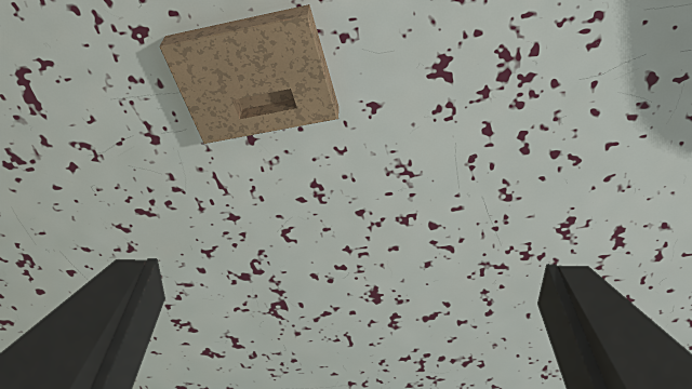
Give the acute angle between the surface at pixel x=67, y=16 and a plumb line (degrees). Roughly 90 deg
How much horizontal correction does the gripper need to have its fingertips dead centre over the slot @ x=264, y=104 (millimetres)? Roughly 57 mm
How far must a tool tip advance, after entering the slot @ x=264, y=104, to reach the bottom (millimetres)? Roughly 8 mm
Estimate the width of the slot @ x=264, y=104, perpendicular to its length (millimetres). Roughly 10 mm
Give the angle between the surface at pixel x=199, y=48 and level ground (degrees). Roughly 0 deg
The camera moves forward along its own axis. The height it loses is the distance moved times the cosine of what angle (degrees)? Roughly 39 deg
